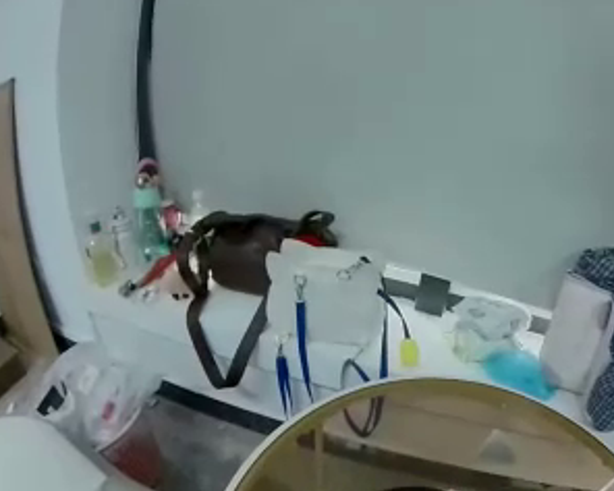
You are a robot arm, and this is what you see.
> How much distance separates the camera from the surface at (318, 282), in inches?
Estimated at 23.3 in.
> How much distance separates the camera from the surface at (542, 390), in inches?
Estimated at 18.1 in.
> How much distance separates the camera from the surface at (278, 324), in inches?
Estimated at 25.7 in.
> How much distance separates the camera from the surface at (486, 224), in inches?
Estimated at 23.4 in.
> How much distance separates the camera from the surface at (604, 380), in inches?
Estimated at 14.5 in.
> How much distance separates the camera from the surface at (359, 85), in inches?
Estimated at 25.9 in.
